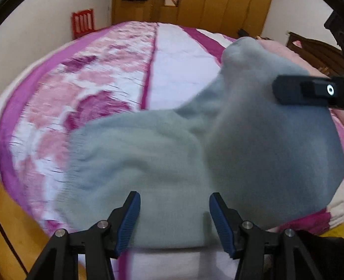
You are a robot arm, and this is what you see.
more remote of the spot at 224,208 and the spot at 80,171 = spot at 80,171
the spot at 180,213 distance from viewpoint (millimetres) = 127
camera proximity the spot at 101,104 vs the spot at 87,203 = spot at 87,203
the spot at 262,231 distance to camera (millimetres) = 60
